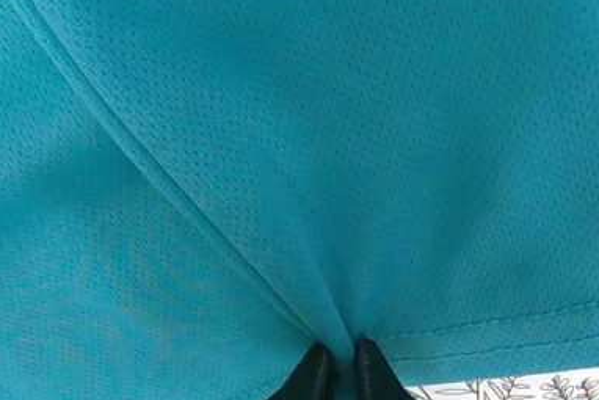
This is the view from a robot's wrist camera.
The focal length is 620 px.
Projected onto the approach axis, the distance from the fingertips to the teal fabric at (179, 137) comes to 12 millimeters.
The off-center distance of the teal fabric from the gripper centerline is 31 millimeters to the left.
